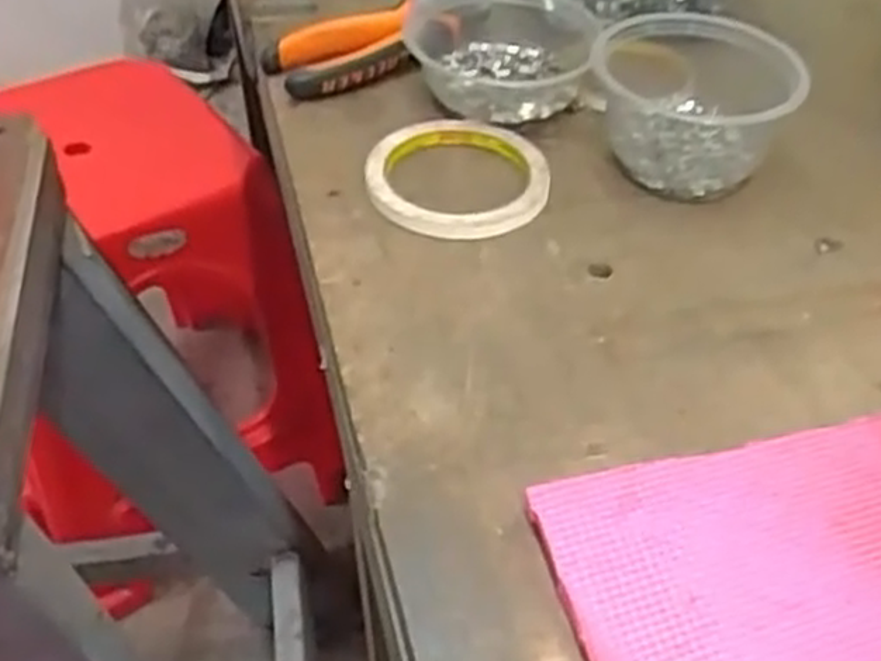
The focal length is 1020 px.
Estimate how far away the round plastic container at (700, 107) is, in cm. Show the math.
Edge pixels: (595, 76), (810, 76)
Physical size ≈ 12.3 cm
Apparent size = 810 - 595 = 215 px
Depth = focal length * physical size / apparent size = 1020 * 12.3 / 215 = 58.4 cm
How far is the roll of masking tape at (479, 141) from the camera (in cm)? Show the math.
Edge pixels: (364, 180), (551, 180)
Physical size ≈ 10.3 cm
Apparent size = 551 - 364 = 187 px
Depth = focal length * physical size / apparent size = 1020 * 10.3 / 187 = 56.2 cm
